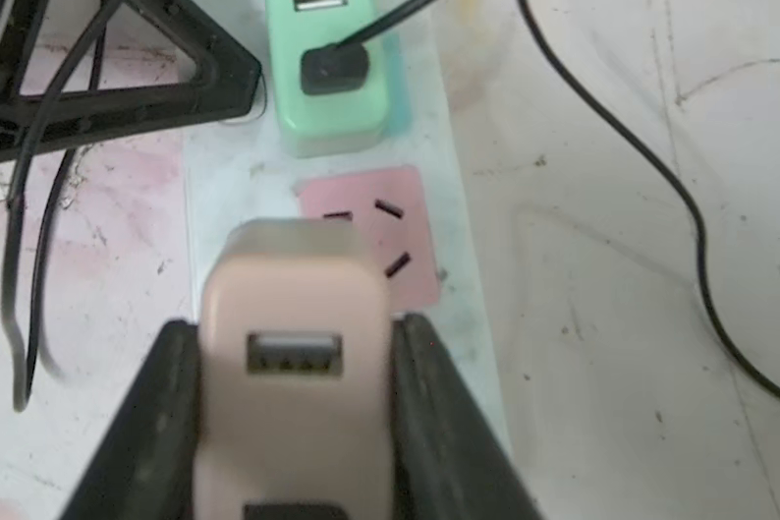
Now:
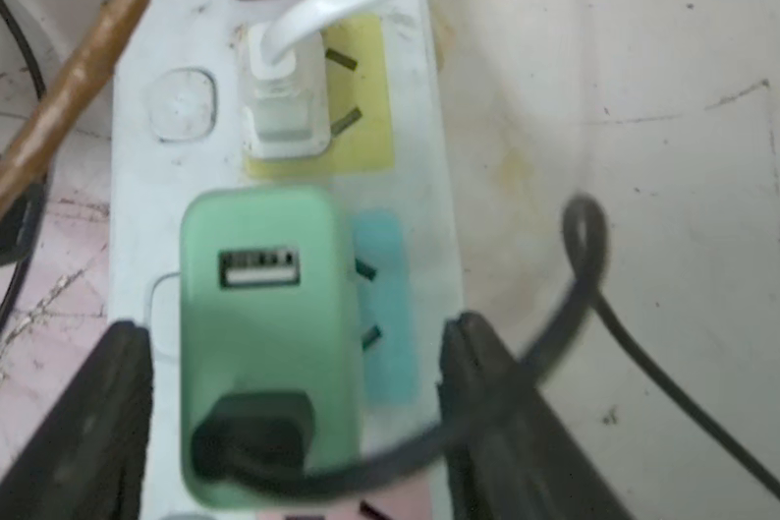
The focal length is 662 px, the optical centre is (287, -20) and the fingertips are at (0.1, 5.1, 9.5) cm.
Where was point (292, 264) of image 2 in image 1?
out of view
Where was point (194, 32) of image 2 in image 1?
out of view
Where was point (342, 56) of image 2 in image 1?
out of view
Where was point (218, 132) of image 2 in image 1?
out of view
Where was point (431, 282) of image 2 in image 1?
[417, 55]
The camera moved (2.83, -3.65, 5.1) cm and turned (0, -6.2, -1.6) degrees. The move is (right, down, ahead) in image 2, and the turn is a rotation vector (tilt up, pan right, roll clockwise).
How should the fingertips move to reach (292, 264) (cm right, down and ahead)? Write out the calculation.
In image 1: out of view, so can't triangulate
Estimated depth ≈ 9.2 cm
Right of the camera ≈ 0.1 cm
Down from the camera ≈ 3.7 cm
Offset = (right, down, depth) - fingertips = (0.1, 3.7, 9.2) - (0.1, 5.1, 9.5) = (0.0, -1.4, -0.3) cm
Would the fingertips close on that exact spot? maybe
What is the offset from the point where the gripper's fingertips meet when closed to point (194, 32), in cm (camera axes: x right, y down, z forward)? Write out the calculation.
In image 1: out of view, so can't triangulate
Estimated depth ≈ 16.2 cm
Right of the camera = (x - centre x) · depth / focal length = (194 - 287) · 16.2 / 662 = -2.3 cm
Down from the camera = (y - centre y) · depth / focal length = (32 - (-20)) · 16.2 / 662 = 1.3 cm
Offset = (right, down, depth) - fingertips = (-2.3, 1.3, 16.2) - (0.1, 5.1, 9.5) = (-2.4, -3.8, 6.7) cm
Would the fingertips close on that exact spot? no
